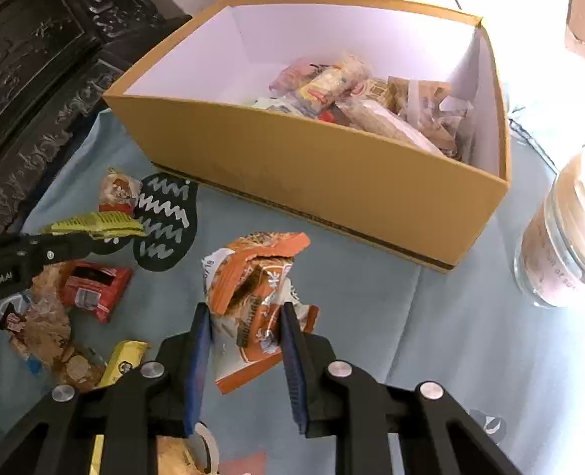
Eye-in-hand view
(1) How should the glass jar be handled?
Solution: Grip it gently but firmly around its sides and keep it upright so it doesn't break.
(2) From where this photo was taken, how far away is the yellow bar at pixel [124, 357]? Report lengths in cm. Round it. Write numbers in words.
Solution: twenty centimetres
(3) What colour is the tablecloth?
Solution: Greyish blue
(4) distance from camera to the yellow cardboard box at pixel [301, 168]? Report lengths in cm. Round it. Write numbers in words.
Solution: twenty centimetres
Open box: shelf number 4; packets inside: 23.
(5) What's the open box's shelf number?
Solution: The open box's shelf number is 4.
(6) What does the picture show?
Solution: Black gripper fingers are around an orange and clear packet on a cloth-covered table, with an open box of wrapped items, more packets and a glass jar nearby.
